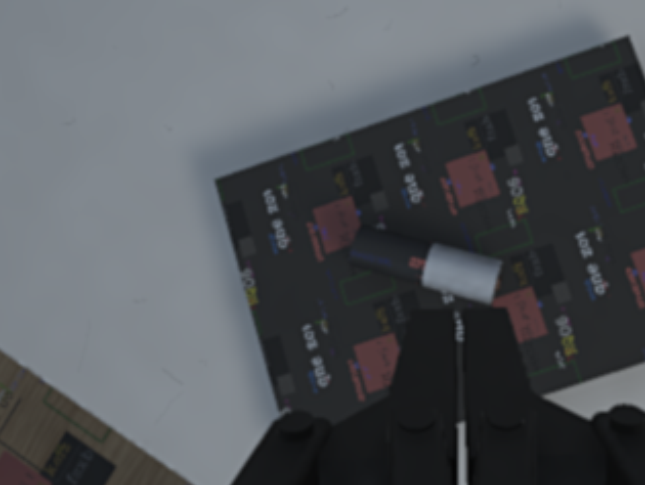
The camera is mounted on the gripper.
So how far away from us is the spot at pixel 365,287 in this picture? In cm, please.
around 41.1 centimeters
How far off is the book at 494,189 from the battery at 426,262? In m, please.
around 0.052 meters
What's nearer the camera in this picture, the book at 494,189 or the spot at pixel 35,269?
the book at 494,189
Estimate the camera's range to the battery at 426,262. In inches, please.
around 15.1 inches
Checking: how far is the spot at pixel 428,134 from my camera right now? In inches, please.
around 16.0 inches
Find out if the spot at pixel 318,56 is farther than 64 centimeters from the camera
no
